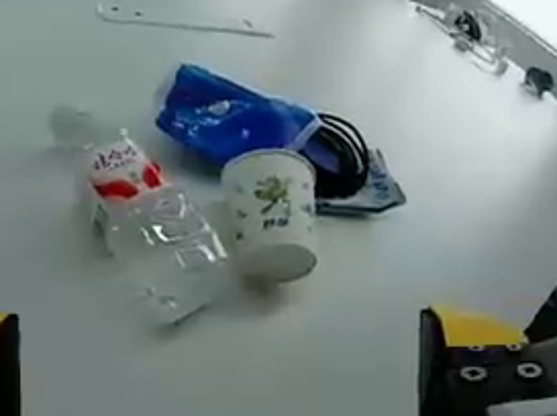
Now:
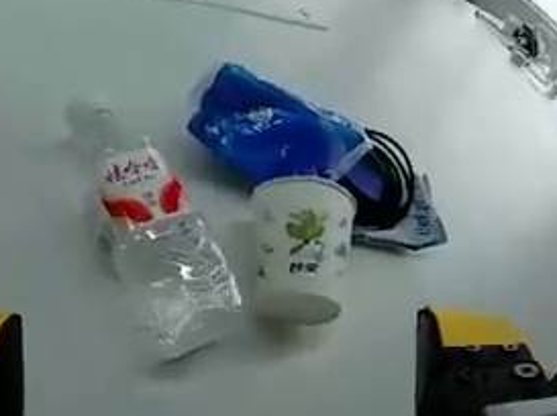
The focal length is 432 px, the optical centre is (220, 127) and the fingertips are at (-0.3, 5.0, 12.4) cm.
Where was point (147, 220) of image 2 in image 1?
[134, 195]
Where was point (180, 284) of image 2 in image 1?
[171, 249]
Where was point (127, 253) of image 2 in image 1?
[119, 233]
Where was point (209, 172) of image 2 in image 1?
[181, 161]
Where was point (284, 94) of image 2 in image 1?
[238, 87]
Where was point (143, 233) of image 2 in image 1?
[133, 211]
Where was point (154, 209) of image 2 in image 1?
[139, 185]
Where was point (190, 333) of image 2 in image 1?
[185, 295]
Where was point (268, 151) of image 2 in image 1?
[231, 138]
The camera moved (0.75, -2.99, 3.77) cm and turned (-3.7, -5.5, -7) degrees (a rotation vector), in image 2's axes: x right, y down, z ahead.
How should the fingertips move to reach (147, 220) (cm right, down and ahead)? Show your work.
In image 1: (134, 195)
Lens distortion: small
With the camera's turn undone = (134, 195) rotated by (3.7, 5.5, 7) degrees = (171, 158)
Parallax in y = 158 - 220 = -62 px
Pixels from centre = 158 - 127 = 31 px
Depth = (focal length × move down - pixels from centre × move ahead) / parallax = (432 × (-2.99) - 31 × 3.77) / (-62) = (-1291.68 - 116.87) / (-62) = -1408.55 / (-62) = 22.7 cm
Right of the camera = (x - centre x) × depth / focal length = (147 - 220) × 22.7 / 432 = -3.8 cm
Down from the camera = (y - centre y) × depth / focal length = (220 - 127) × 22.7 / 432 = 4.9 cm
Offset = (right, down, depth) - fingertips = (-3.8, 4.9, 22.7) - (-0.3, 5.0, 12.4) = (-3.5, -0.1, 10.3) cm
If I closed now, would that point be between the fingertips? no
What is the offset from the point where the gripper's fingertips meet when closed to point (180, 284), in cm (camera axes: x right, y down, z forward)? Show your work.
In image 1: (171, 249)
Lens distortion: small
With the camera's turn undone = (171, 249) rotated by (3.7, 5.5, 7) degrees = (201, 214)
Parallax in y = 214 - 284 = -70 px
Pixels from centre = 214 - 127 = 87 px
Depth = (focal length × move down - pixels from centre × move ahead) / parallax = (432 × (-2.99) - 87 × 3.77) / (-70) = (-1291.68 - 327.99) / (-70) = -1619.67 / (-70) = 23.1 cm
Right of the camera ≈ -2.2 cm
Down from the camera ≈ 8.8 cm
Offset = (right, down, depth) - fingertips = (-2.2, 8.8, 23.1) - (-0.3, 5.0, 12.4) = (-1.9, 3.8, 10.7) cm
If I closed now, would that point be between the fingertips? no
